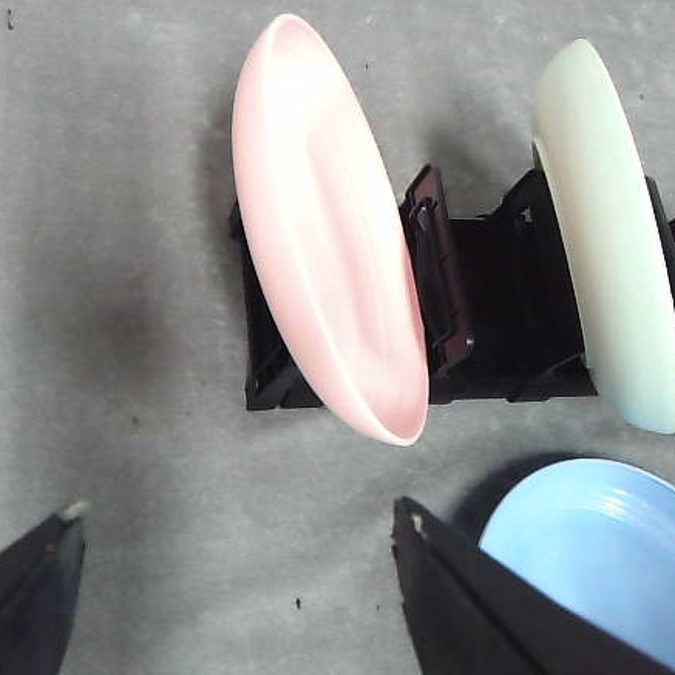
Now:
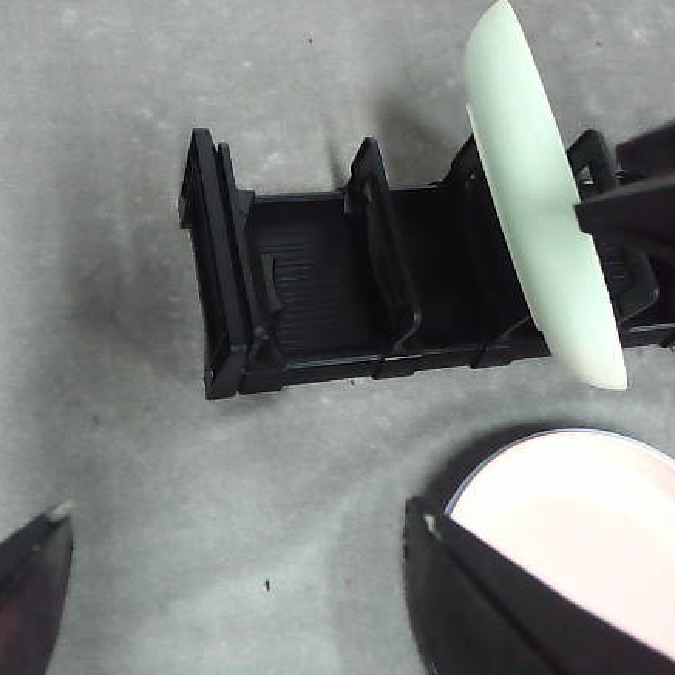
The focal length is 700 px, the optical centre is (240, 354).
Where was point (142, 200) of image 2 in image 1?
[195, 206]
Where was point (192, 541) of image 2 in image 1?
[225, 552]
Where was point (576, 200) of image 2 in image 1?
[656, 241]
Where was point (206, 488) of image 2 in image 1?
[241, 500]
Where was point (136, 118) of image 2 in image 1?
[193, 125]
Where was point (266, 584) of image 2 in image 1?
[297, 602]
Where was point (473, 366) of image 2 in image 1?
[510, 400]
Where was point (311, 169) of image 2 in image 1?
hidden
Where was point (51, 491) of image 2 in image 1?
[88, 490]
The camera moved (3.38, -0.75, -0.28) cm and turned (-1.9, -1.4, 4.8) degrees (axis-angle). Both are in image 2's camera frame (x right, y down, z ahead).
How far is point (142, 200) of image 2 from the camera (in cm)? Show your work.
Same point in image 1: (195, 206)
Lens distortion: small
Corrected for the turn = (195, 206) rotated by (1.9, 1.4, -4.8) degrees = (199, 185)
Parallax in x = 199 − 142 = 57 px
Pixels from centre = 199 − 240 = -41 px
Depth = (focal length × move right − pixels from centre × move ahead) / parallax = (700 × 3.38 − (-41) × (-0.28)) / 57 = (2366 − 11.48) / 57 = 2354.52 / 57 = 41.3 cm
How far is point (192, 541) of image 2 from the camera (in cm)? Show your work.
Same point in image 1: (225, 552)
Lens distortion: small
Corrected for the turn = (225, 552) rotated by (1.9, 1.4, -4.8) degrees = (258, 527)
Parallax in x = 258 − 192 = 66 px
Pixels from centre = 258 − 240 = 18 px
Depth = (focal length × move right − pixels from centre × move ahead) / parallax = (700 × 3.38 − 18 × (-0.28)) / 66 = (2366 − (-5.04)) / 66 = 2371.04 / 66 = 35.9 cm
